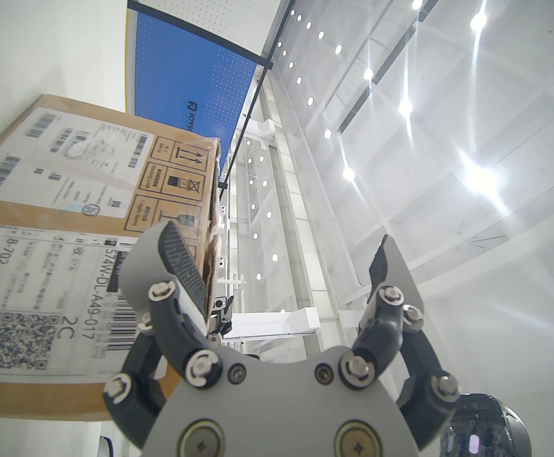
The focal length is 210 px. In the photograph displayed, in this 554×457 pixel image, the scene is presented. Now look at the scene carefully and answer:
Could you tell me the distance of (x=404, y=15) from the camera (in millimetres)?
6490

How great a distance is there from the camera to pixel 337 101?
9.39 meters

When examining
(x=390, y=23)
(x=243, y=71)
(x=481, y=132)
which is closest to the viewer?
(x=243, y=71)

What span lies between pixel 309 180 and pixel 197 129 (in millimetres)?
8493

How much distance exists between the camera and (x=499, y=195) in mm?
4346

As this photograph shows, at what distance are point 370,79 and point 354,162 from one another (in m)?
3.31

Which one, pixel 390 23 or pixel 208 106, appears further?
pixel 390 23

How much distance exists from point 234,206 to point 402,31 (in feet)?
33.38

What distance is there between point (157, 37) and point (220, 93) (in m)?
0.59

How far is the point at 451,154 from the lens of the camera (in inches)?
210.22

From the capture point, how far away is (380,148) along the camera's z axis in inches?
304.25

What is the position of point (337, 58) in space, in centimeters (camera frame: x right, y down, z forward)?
(246.5, -778.9, 911.6)

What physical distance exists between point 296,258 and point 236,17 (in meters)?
8.25

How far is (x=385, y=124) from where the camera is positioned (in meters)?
7.48

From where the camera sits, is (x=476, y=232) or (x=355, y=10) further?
(x=355, y=10)

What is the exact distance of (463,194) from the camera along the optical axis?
5079 millimetres

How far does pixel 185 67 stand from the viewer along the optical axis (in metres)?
1.66

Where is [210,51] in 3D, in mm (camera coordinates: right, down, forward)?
(-595, -1433, 1603)

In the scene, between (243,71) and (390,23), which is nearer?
(243,71)

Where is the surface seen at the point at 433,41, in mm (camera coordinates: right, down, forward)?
(4486, -5620, 5616)

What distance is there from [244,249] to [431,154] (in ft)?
27.16

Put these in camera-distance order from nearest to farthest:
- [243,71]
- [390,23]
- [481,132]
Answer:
[243,71] → [481,132] → [390,23]

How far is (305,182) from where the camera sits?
1035.5 cm
